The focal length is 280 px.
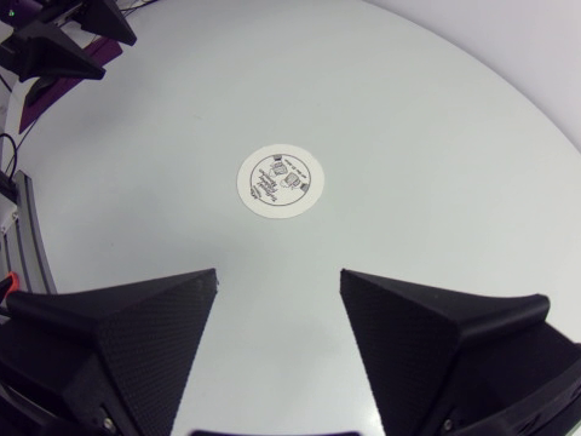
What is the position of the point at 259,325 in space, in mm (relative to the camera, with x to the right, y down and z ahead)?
(-29, 105, 254)

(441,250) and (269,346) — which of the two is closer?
(269,346)

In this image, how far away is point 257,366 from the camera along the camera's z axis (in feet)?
0.777

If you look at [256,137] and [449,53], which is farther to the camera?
[449,53]

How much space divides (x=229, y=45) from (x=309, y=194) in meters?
0.367

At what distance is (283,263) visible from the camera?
0.915ft

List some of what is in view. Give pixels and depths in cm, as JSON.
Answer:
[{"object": "coaster", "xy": [282, 181], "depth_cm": 31.8}]

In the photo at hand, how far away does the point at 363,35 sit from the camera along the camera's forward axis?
1.499 feet

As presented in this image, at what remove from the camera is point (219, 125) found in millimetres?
359

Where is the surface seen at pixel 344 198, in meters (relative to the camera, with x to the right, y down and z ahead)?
(0.061, -0.022, 0.307)

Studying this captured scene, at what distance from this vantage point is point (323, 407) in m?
0.218

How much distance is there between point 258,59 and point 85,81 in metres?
0.436

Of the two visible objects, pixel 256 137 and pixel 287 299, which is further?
pixel 256 137

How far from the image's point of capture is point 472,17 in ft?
1.271

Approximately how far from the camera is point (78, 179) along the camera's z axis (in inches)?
13.19

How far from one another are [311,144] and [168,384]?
1.018ft

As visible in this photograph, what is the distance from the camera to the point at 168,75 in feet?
1.385

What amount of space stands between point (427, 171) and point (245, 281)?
10.14 inches
